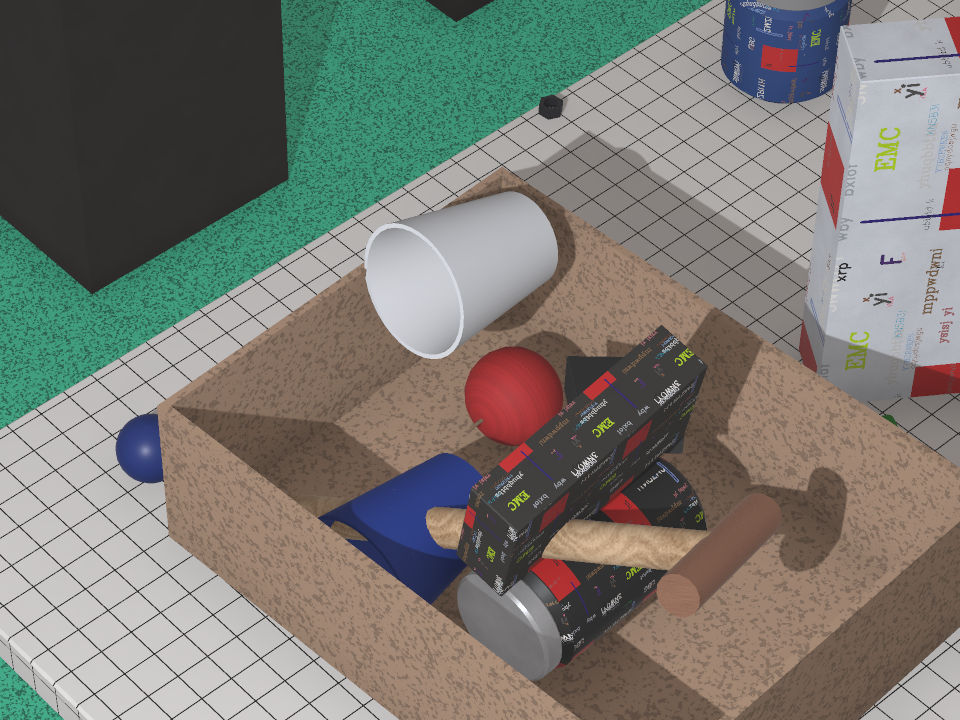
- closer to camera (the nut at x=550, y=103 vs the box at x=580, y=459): box
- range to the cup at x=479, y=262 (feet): 6.1
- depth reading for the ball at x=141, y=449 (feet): 6.2
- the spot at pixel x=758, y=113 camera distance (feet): 7.2
